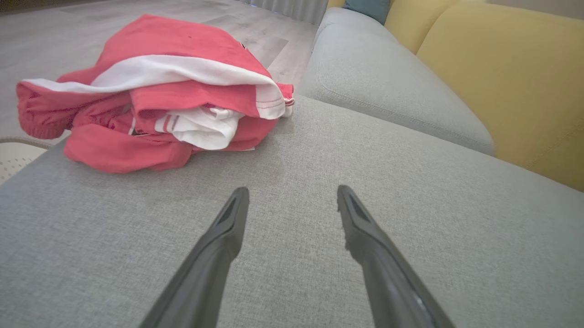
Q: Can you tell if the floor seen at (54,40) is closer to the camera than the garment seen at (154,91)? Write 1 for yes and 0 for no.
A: 0
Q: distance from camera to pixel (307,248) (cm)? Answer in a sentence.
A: From where the picture was taken, pixel (307,248) is about 17.7cm away.
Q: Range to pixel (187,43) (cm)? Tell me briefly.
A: Pixel (187,43) is at a depth of 18.6cm.
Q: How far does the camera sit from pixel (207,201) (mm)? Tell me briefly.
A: Pixel (207,201) has a depth from the camera of 187mm.
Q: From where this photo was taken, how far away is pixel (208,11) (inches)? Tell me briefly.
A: Measured from the camera, pixel (208,11) is 86.9in away.
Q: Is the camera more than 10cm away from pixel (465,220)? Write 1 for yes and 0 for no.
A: 1
